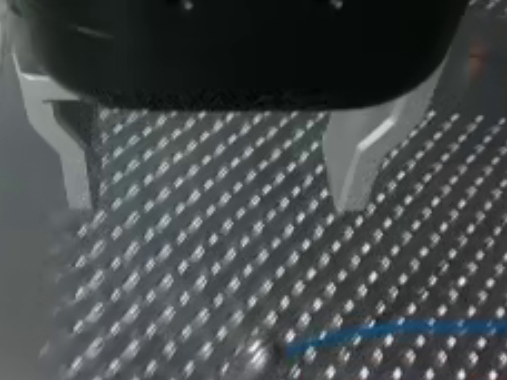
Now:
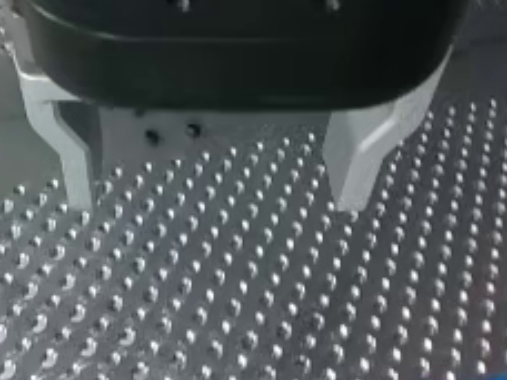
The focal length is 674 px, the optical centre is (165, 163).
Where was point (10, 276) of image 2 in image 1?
[207, 158]
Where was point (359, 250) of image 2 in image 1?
[493, 222]
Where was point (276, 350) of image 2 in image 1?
[404, 274]
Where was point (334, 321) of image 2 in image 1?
[457, 268]
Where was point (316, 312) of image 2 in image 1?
[444, 257]
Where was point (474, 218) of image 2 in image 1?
out of view
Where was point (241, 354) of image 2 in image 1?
[374, 269]
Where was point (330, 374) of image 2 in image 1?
[443, 305]
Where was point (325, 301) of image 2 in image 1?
[453, 252]
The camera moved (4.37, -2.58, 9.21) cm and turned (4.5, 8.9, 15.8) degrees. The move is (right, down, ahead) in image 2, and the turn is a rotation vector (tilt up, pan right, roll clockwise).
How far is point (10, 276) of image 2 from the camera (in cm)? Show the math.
Match in image 1: (207, 158)
Lens distortion: small
Without the rotation = (207, 158) rotated by (-4.5, -8.9, -15.8) degrees = (108, 214)
Parallax in x = 108 - 10 = 98 px
Pixels from centre = 108 - 165 = -57 px
Depth = (focal length · move right - pixels from centre · move ahead) / parallax = (674 · 4.37 - (-57) · 9.21) / 98 = (2945.38 - (-524.97)) / 98 = 3470.35 / 98 = 35.4 cm
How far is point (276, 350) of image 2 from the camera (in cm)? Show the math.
Match in image 1: (404, 274)
Lens distortion: small
Without the rotation = (404, 274) rotated by (-4.5, -8.9, -15.8) degrees = (322, 269)
Parallax in y = 269 - 350 = -81 px
Pixels from centre = 269 - 163 = 106 px
Depth = (focal length · move down - pixels from centre · move ahead) / parallax = (674 · (-2.58) - 106 · 9.21) / (-81) = (-1738.92 - 976.26) / (-81) = -2715.18 / (-81) = 33.5 cm
